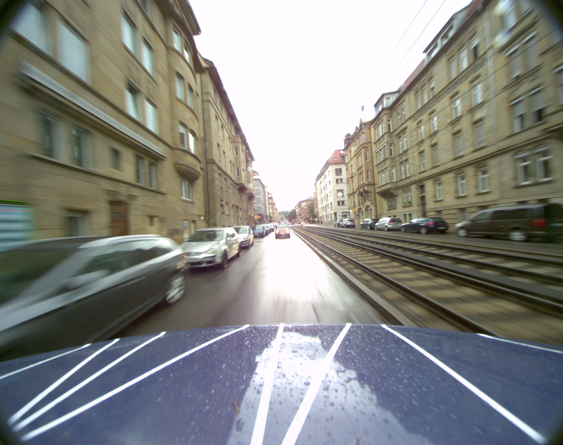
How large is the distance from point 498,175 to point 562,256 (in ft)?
37.1

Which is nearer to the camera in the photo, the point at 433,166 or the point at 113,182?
the point at 113,182

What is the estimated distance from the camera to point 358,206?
42697 mm

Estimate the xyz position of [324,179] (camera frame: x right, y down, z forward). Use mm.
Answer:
(15927, -17277, 75441)

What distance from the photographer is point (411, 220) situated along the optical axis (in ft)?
83.3

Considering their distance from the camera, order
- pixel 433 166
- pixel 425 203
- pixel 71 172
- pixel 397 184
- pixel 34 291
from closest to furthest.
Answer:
1. pixel 34 291
2. pixel 71 172
3. pixel 433 166
4. pixel 425 203
5. pixel 397 184

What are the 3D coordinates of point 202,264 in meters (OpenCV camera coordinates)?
(-2.54, 1.25, 6.26)

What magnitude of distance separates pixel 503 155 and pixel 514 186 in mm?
2468

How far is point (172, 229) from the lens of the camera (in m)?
11.9

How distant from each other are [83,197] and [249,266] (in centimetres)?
606

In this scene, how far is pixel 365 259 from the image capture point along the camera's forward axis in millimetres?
8362

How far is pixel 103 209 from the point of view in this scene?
24.5 ft

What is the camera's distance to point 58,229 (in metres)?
5.83

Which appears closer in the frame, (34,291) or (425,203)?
(34,291)

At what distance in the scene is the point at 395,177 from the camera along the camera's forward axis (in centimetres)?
2771

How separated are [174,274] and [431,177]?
25.7 metres

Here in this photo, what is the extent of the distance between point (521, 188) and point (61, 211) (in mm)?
23936

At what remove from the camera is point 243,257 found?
33.2ft

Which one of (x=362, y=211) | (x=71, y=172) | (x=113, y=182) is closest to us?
(x=71, y=172)

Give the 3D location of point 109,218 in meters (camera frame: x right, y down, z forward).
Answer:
(-6.92, -0.24, 7.89)

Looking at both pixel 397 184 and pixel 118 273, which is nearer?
pixel 118 273

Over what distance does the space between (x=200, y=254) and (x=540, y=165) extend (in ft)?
67.5

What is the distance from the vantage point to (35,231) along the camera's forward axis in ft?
17.4
